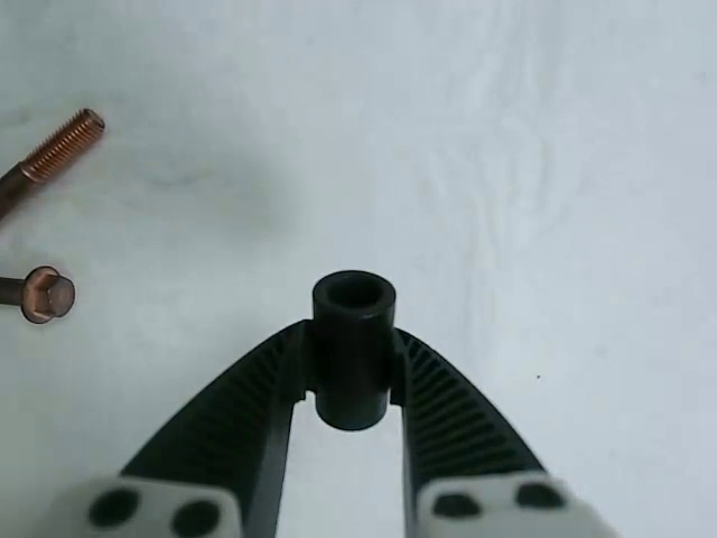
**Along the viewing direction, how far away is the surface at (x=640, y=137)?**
6.9 in

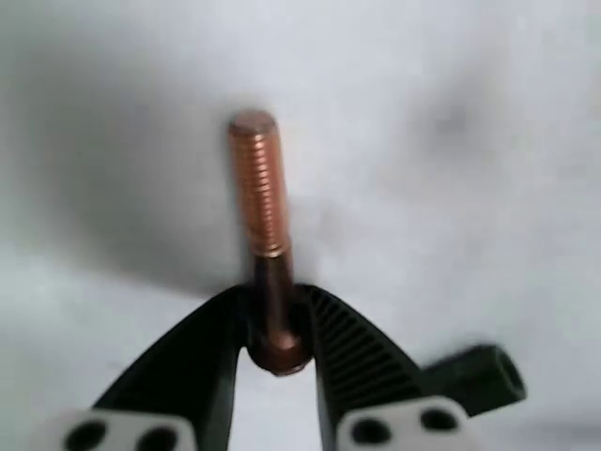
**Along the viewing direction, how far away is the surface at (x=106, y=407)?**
3.2 in

